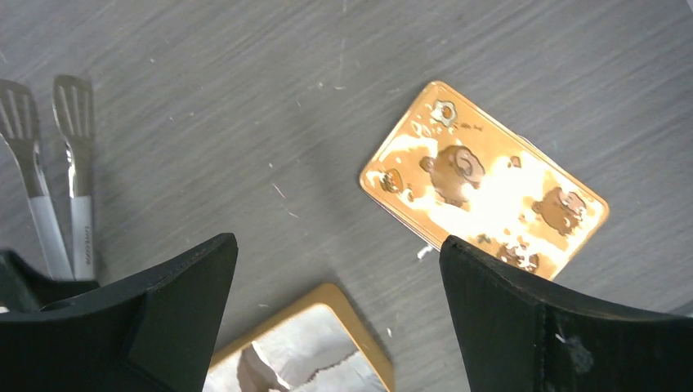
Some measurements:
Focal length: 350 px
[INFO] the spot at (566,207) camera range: 29.8 cm
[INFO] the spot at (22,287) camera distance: 22.8 cm
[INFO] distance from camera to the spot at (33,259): 36.7 cm
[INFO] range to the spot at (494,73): 30.7 cm
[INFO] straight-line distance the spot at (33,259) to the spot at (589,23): 57.9 cm
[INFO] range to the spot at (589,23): 29.6 cm
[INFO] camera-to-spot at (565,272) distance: 31.6 cm
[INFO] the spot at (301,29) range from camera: 32.0 cm
